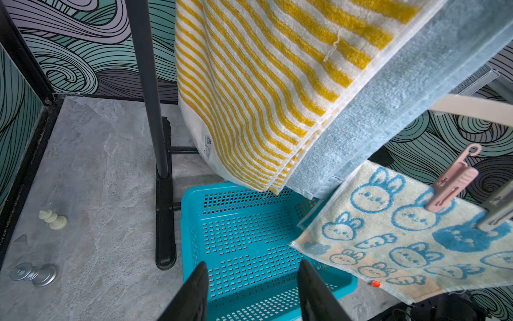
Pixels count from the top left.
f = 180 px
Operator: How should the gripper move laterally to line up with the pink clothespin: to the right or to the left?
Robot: right
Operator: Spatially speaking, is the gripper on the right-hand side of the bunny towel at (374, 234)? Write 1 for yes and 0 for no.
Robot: 0
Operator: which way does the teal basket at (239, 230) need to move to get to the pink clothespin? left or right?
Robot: right
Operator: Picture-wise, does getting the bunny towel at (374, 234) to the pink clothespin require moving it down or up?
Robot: up
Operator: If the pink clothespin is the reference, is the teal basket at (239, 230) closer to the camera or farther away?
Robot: farther
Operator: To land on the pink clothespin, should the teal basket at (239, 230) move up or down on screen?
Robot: up
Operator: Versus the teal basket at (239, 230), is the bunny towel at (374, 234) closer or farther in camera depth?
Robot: closer
